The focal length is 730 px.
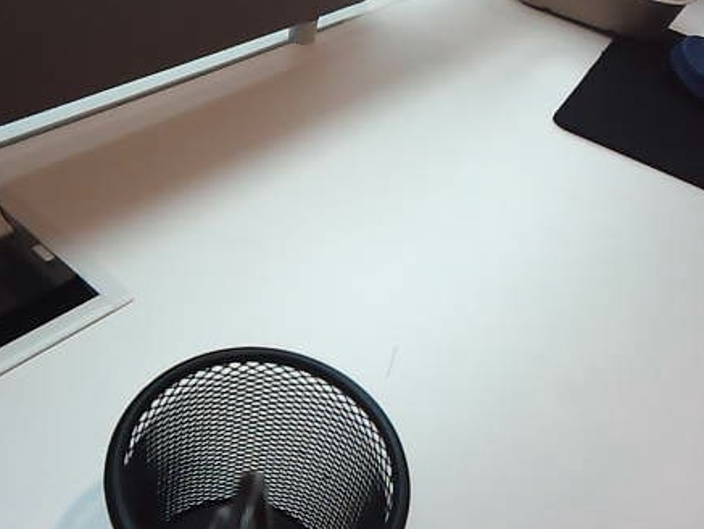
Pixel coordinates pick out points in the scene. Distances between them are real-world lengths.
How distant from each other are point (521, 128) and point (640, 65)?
0.675 ft

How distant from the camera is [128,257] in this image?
407 millimetres

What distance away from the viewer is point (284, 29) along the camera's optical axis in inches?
25.28

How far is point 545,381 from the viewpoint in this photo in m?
0.40

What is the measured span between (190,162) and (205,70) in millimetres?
125

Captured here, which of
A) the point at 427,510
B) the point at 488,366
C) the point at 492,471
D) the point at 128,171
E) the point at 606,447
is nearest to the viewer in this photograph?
the point at 427,510

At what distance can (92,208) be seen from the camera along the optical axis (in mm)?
431

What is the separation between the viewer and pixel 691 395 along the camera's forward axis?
414mm

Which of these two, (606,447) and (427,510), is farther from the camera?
(606,447)

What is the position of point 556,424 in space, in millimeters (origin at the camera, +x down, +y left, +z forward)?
(82, -104, 380)

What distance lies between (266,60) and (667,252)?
13.39 inches

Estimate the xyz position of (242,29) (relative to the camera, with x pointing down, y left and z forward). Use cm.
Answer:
(-17.9, 8.4, 55.5)

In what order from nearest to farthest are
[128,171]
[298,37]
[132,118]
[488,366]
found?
[488,366], [128,171], [132,118], [298,37]

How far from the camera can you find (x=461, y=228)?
19.17 inches

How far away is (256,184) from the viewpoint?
47.9 cm

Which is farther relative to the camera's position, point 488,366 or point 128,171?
point 128,171

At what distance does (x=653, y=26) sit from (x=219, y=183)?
506 millimetres

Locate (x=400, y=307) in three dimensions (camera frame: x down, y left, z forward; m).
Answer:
(0.025, -0.028, 0.421)

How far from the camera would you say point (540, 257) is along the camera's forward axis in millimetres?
479

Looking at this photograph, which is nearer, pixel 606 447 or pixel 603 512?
pixel 603 512

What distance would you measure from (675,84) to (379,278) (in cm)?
43.3

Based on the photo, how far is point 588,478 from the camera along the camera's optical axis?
36.0 cm

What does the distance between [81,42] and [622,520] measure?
1.309 feet
